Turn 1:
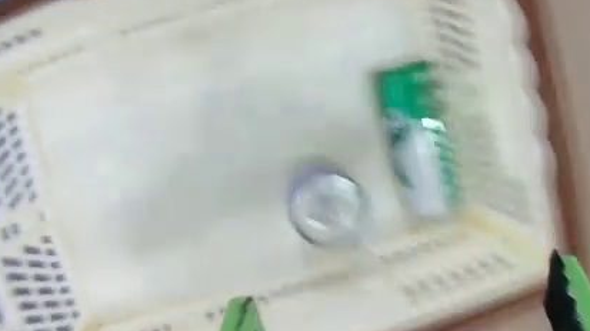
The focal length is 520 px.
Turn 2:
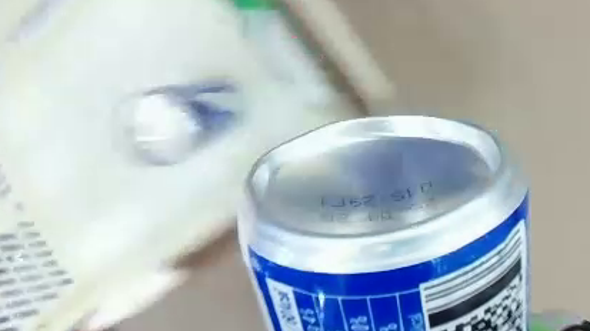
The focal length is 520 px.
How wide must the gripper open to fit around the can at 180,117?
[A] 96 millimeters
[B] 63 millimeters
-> [B]
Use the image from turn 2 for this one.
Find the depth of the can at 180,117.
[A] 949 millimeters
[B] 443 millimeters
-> [B]
